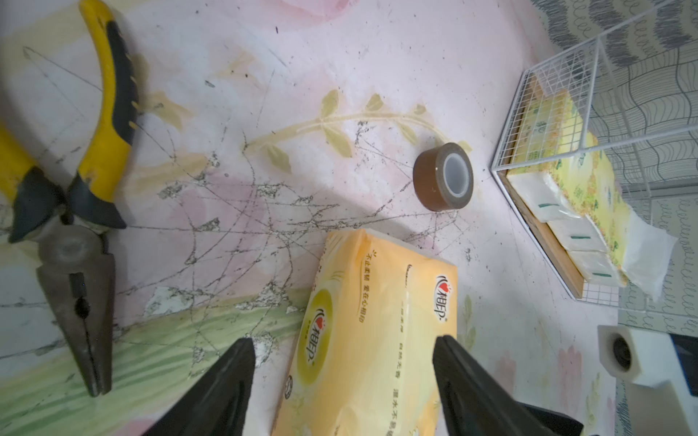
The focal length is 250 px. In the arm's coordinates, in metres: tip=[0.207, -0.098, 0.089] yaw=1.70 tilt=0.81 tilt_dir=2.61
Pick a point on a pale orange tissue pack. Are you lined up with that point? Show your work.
Pale orange tissue pack: pixel (360, 388)
Spot straight below the gripper: (282, 310)
Gap right in the image ≈ 0.020 m
Gap up in the image ≈ -0.026 m
Image right, in the arm's axes = (cos(yaw), sin(yaw)) = (cos(1.70), sin(1.70)) = (-0.129, 0.992)
Image up, in the arm's axes = (-sin(yaw), cos(yaw)) = (-0.992, -0.129)
Move = gap right × image right + gap up × image up = 0.020 × (-0.129, 0.992) + (-0.026) × (-0.992, -0.129) = (0.023, 0.023) m
Goal = tip + move = (0.207, -0.098) + (0.023, 0.023) = (0.230, -0.075) m
Distance to move = √(0.023² + 0.023²) = 0.033 m
Lined up (within 0.02 m)? 0.033 ≥ 0.02, so no
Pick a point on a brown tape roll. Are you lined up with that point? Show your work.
Brown tape roll: pixel (442, 171)
Spot straight below the gripper: (282, 310)
Gap right in the image ≈ 0.127 m
Gap up in the image ≈ 0.097 m
Image right, in the arm's axes = (cos(yaw), sin(yaw)) = (cos(1.70), sin(1.70)) = (-0.129, 0.992)
Image up, in the arm's axes = (-sin(yaw), cos(yaw)) = (-0.992, -0.129)
Move = gap right × image right + gap up × image up = 0.127 × (-0.129, 0.992) + 0.097 × (-0.992, -0.129) = (-0.113, 0.113) m
Goal = tip + move = (0.207, -0.098) + (-0.113, 0.113) = (0.094, 0.015) m
Distance to move = √((-0.113)² + 0.113²) = 0.160 m
Lined up (within 0.02 m)? 0.160 ≥ 0.02, so no
